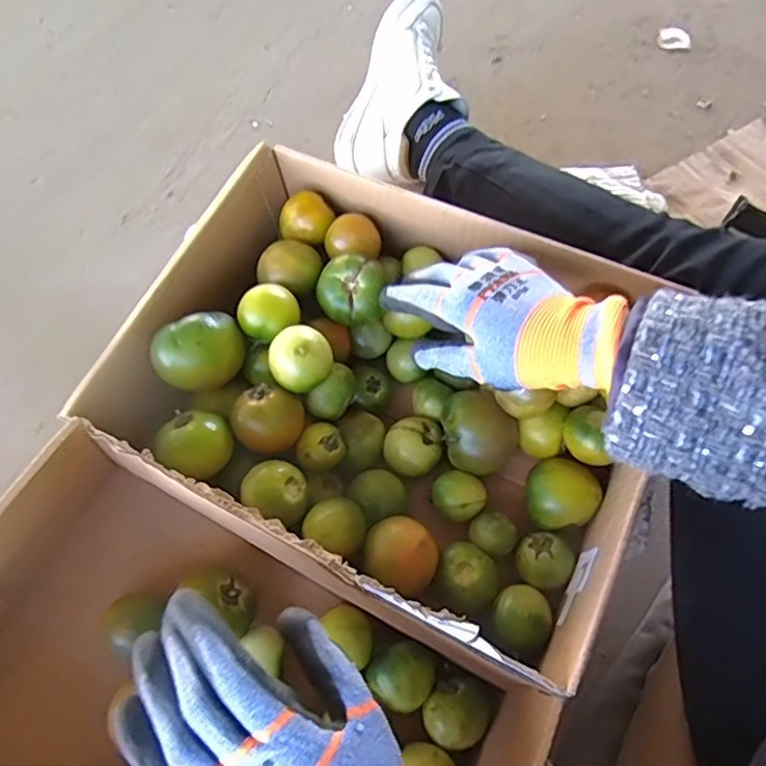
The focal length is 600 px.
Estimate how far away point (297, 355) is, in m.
0.419
